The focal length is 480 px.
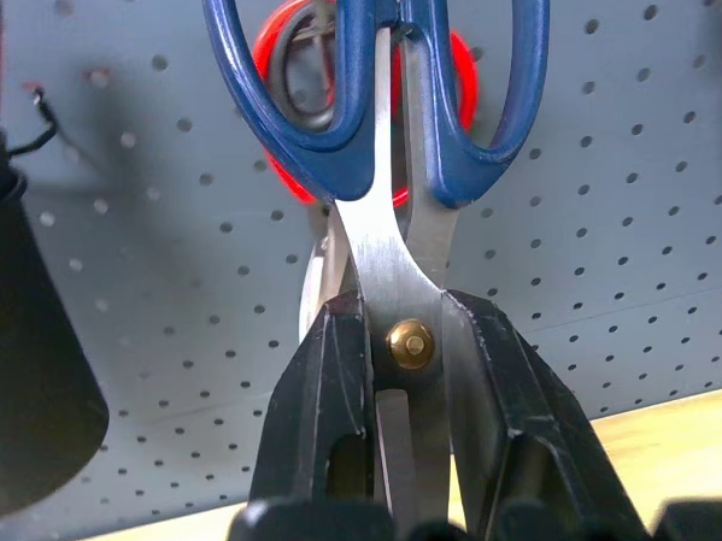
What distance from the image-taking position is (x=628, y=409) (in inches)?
13.10

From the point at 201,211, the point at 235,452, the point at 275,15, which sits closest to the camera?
the point at 275,15

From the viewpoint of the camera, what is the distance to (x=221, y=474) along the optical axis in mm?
322

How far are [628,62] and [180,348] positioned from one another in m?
0.265

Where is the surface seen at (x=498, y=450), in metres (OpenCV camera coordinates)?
(0.019, 0.025, 0.065)

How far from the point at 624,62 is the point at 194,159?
0.643 ft

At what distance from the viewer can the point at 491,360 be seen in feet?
0.240

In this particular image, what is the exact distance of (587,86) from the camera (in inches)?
8.33

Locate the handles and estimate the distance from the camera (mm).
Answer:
(354,84), 95 mm

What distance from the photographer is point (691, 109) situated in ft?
0.728

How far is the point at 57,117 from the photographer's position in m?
0.192

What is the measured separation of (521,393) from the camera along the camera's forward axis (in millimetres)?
68

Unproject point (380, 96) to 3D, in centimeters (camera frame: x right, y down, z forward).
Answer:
(0.4, -3.6, 9.8)

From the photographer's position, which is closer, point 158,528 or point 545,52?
point 545,52

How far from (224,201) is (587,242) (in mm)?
191

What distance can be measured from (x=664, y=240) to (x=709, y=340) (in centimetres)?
9.8

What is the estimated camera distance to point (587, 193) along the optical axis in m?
0.240

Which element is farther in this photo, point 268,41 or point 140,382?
point 140,382
